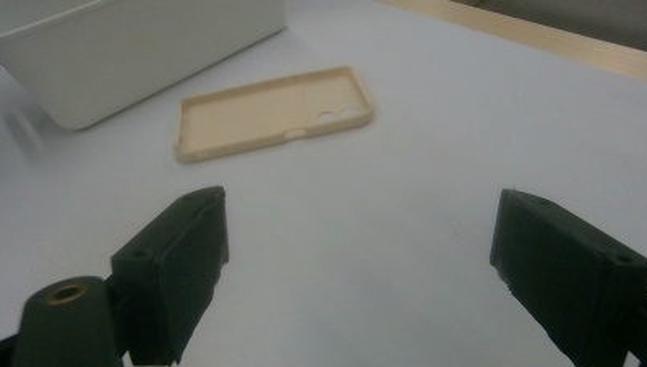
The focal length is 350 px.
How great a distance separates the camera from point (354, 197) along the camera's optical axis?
0.810 ft

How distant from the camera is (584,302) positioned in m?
0.067

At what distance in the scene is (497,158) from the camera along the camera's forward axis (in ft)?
0.851

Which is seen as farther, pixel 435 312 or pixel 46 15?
pixel 46 15

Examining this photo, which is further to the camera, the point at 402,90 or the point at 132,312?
the point at 402,90

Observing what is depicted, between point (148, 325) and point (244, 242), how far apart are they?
0.165m

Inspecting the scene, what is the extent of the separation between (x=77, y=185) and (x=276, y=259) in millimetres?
180

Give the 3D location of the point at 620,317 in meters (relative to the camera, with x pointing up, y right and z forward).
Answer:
(-0.025, 0.055, 0.065)

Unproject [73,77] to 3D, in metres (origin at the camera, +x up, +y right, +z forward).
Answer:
(0.088, -0.207, 0.292)

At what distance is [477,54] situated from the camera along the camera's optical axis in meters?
0.351

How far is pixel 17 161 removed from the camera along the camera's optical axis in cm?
30.3

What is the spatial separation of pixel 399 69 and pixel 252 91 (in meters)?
0.145

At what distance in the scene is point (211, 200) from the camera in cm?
8.8

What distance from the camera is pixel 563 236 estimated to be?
72 mm

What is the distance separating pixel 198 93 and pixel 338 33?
0.172 metres

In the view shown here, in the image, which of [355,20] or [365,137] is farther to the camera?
[355,20]

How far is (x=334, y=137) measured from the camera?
0.289 m

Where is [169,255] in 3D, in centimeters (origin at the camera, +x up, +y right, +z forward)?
(-1.4, -3.0, 6.8)

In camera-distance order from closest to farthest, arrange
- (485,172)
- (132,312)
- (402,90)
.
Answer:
(132,312) → (485,172) → (402,90)

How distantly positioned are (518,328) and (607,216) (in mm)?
102

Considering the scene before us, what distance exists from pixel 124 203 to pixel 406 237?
0.205 metres

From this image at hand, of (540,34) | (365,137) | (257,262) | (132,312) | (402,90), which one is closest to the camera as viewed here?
(132,312)

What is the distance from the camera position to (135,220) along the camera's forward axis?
0.823 feet
